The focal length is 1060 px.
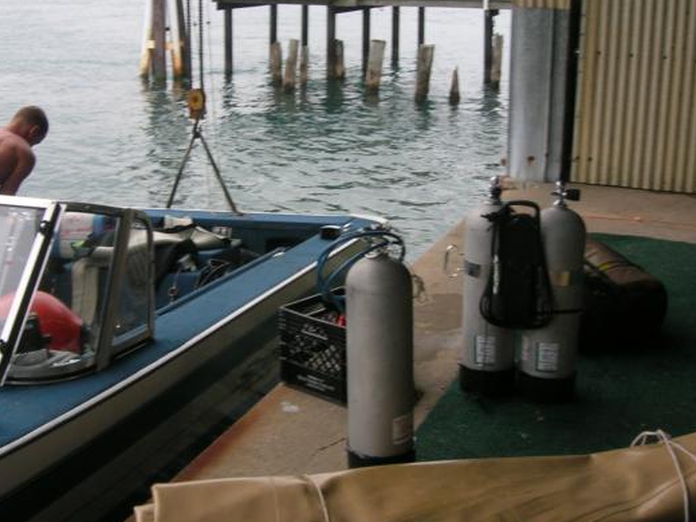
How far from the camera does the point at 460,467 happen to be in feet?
11.1

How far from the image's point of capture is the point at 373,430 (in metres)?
3.83

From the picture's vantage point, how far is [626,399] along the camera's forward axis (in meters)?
4.76

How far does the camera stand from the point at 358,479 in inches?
129

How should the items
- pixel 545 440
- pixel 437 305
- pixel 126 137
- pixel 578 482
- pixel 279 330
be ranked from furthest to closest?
pixel 126 137 > pixel 437 305 > pixel 279 330 > pixel 545 440 > pixel 578 482

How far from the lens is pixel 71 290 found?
13.7 feet

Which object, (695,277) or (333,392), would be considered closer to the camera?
(333,392)

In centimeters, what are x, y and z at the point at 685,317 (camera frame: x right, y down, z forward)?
(184, 30, 590)

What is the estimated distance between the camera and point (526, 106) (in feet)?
29.2

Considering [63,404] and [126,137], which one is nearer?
[63,404]

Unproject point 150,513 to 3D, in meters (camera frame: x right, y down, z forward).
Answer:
(-0.57, 0.73, 3.08)

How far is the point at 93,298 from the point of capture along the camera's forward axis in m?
4.19

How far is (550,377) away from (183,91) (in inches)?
894

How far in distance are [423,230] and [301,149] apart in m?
6.63

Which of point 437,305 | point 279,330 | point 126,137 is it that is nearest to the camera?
point 279,330

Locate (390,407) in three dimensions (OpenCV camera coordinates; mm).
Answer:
(151, 519, 3809)

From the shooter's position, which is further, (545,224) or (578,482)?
(545,224)

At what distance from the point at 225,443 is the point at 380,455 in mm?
823

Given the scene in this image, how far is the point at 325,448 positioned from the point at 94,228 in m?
1.30

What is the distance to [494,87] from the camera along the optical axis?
1079 inches

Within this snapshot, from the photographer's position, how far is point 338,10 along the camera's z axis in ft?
90.5

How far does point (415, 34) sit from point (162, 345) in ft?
153

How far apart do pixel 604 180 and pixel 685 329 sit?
3.55 metres
